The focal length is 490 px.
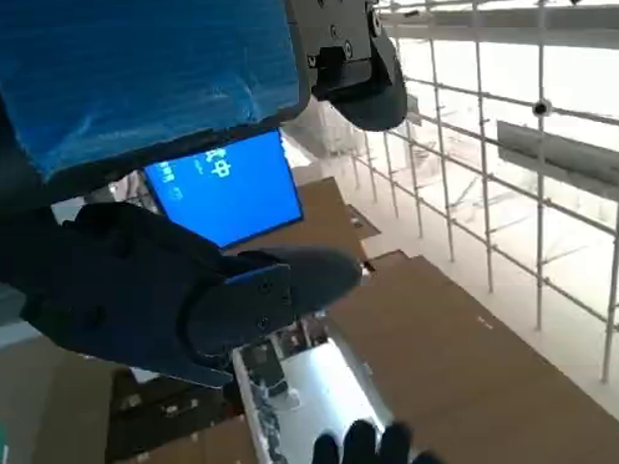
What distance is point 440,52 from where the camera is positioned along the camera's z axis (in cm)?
380.5

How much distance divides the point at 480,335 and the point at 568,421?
763 millimetres

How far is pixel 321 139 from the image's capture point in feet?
16.620

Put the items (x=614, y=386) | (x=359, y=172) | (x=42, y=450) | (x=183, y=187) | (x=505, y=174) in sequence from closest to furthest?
1. (x=183, y=187)
2. (x=42, y=450)
3. (x=614, y=386)
4. (x=505, y=174)
5. (x=359, y=172)

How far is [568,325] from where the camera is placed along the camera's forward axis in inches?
125.97

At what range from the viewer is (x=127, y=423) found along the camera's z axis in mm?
2830

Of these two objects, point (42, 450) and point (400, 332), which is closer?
point (42, 450)

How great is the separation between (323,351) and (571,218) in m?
1.865

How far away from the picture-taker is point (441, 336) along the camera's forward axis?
10.184ft

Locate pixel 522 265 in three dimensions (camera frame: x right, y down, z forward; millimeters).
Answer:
(1522, 241, 3467)

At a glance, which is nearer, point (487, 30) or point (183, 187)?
point (183, 187)

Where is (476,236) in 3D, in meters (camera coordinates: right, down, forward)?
(1.326, 0.041, 3.871)

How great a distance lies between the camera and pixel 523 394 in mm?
2578

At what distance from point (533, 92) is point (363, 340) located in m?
1.901

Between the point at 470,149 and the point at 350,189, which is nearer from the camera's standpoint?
the point at 470,149

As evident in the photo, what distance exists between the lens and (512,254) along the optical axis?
3.665 m

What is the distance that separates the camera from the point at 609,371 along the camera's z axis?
9.180 feet

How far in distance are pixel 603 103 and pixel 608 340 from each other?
138.7cm

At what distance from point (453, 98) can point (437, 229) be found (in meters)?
1.144

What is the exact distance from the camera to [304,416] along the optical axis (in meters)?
2.950

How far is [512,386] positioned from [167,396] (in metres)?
2.047

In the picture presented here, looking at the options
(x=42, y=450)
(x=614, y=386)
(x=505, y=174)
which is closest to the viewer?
(x=42, y=450)

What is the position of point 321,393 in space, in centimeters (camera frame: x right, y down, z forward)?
(8.0, 103.4, 308.1)
